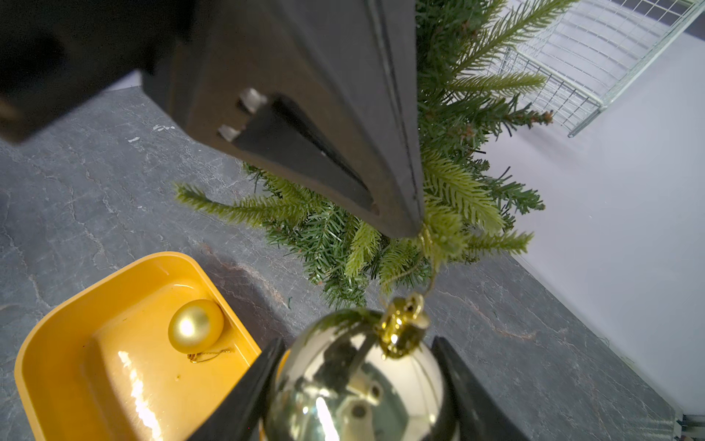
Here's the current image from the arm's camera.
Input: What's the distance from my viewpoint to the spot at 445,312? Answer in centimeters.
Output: About 41.4 centimeters from the camera.
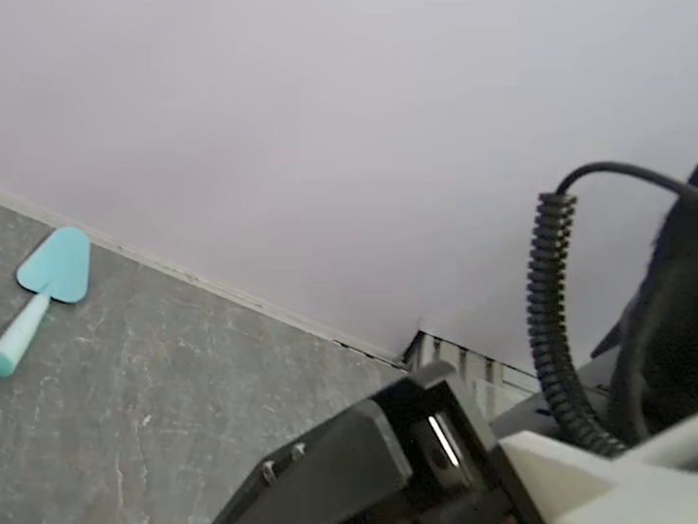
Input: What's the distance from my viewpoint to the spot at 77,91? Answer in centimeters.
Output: About 65.6 centimeters from the camera.
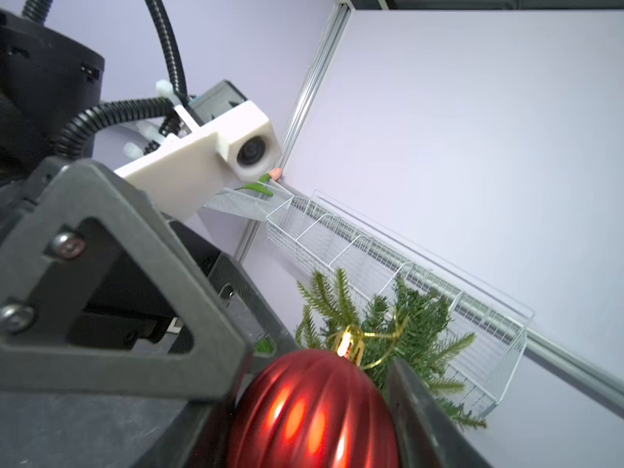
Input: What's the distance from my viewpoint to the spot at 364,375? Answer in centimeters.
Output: About 8.2 centimeters from the camera.
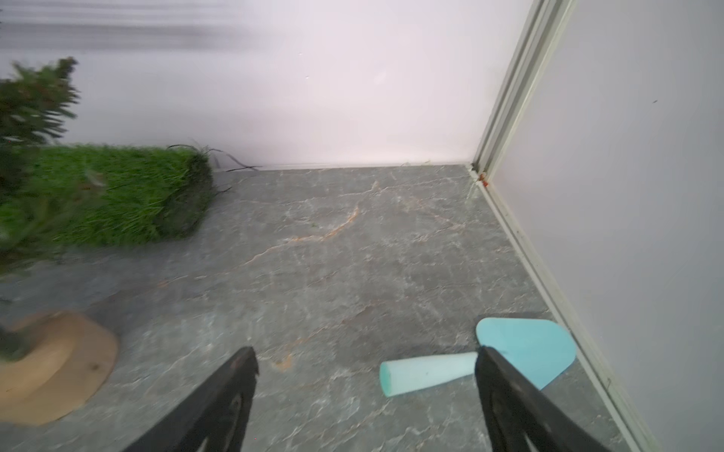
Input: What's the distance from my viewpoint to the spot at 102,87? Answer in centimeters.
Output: About 36.1 centimeters from the camera.
